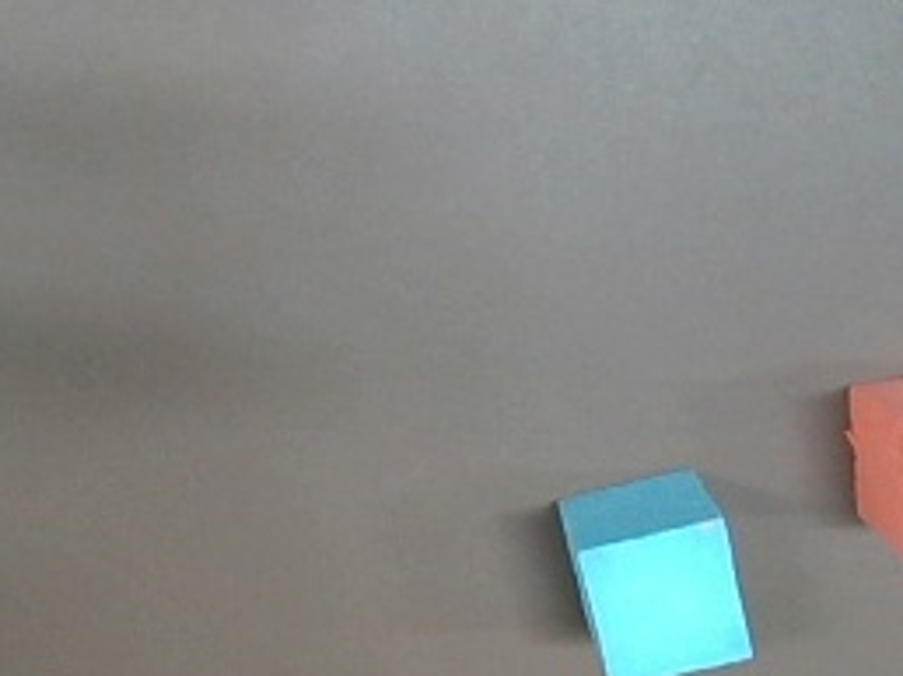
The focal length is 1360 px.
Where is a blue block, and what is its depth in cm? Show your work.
Pixel: (649, 544)
Endpoints: (633, 482), (681, 675)
Size in pixels = sqrt((681 - 633)^2 + (675 - 482)^2) = 199 px
Physical size ≈ 8.0 cm
Depth = focal length * physical size / size in pixels = 1360 * 8.0 / 199 = 54.7 cm
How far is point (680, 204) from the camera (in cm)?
55.3
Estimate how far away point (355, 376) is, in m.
0.566
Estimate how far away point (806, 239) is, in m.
0.557
